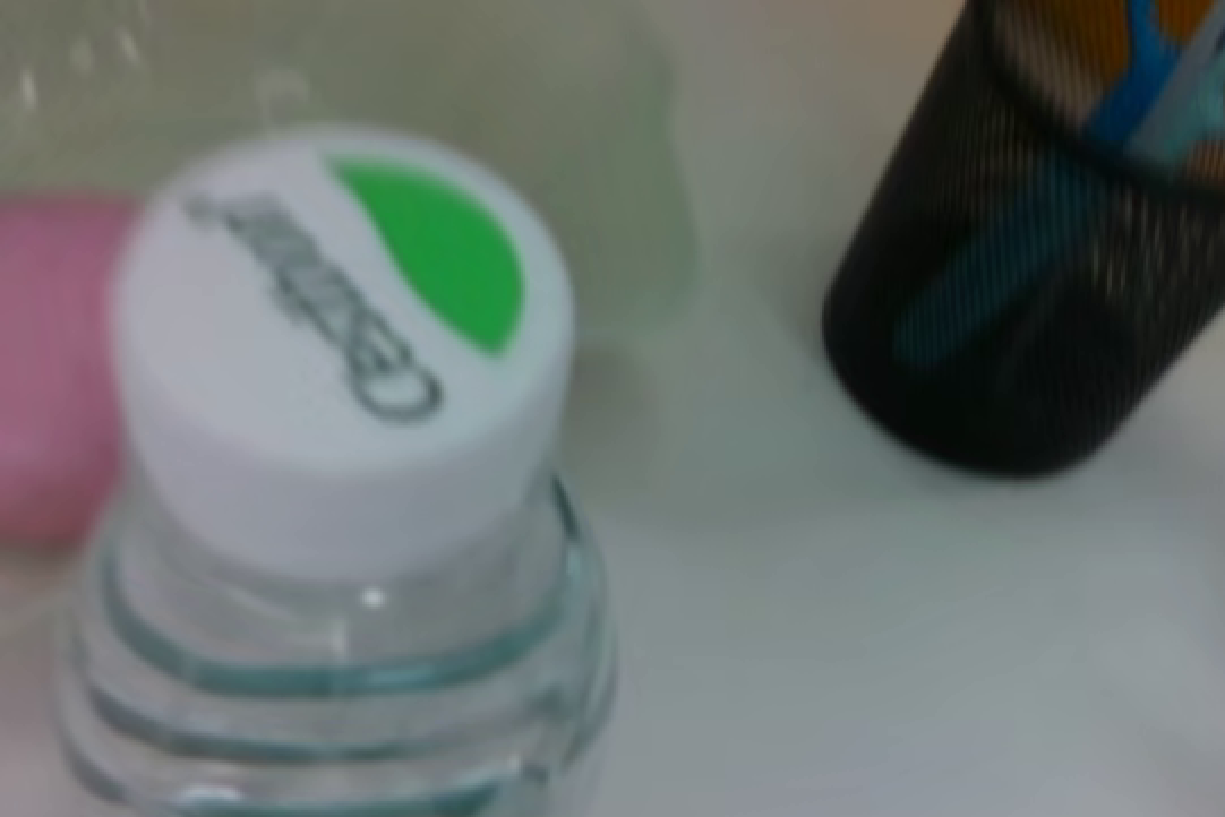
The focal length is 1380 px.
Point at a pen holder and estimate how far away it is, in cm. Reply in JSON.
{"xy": [999, 358], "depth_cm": 30.0}
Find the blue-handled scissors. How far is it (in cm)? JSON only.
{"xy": [1038, 229], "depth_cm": 26.9}
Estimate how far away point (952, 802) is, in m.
0.277
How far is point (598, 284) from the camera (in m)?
0.326
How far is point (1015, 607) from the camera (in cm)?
30.7
